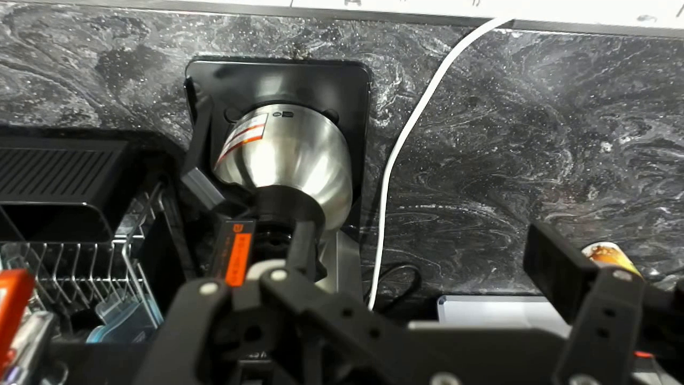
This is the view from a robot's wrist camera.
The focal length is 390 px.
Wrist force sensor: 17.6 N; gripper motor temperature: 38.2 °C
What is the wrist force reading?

The wrist force reading is 17.6 N.

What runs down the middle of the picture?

It is a white cable.

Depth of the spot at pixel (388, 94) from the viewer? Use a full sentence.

The photo places the spot at pixel (388, 94) at a depth of 50.8 cm.

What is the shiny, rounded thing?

It is a metal vessel that looks like a carafe or kettle.

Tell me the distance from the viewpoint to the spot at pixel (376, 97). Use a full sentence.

The camera sees the spot at pixel (376, 97) at a depth of 51.1 cm.

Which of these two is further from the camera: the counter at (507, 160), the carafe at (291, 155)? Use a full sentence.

Ranking the counter at (507, 160) and the carafe at (291, 155) by depth, the farther comes out as the counter.

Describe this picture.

A black gripper is over a dark marbled counter with a silver metal vessel on a black tray, a white cable and a wire rack at the left.

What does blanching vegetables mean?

Briefly boiling, then chilling them.

